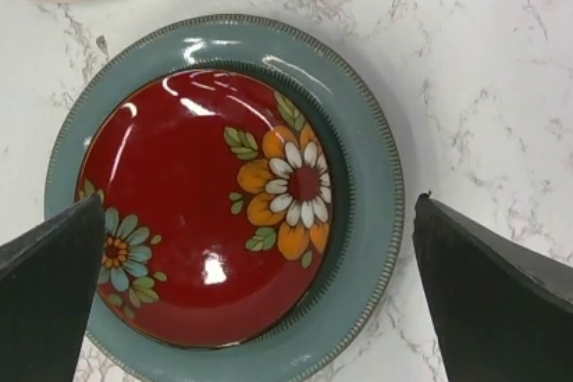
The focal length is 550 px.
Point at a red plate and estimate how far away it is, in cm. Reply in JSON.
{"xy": [206, 167], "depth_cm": 32.0}
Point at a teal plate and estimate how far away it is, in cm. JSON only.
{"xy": [271, 52], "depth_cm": 31.5}
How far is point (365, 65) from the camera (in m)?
0.32
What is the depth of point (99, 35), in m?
0.38
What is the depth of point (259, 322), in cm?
29.2
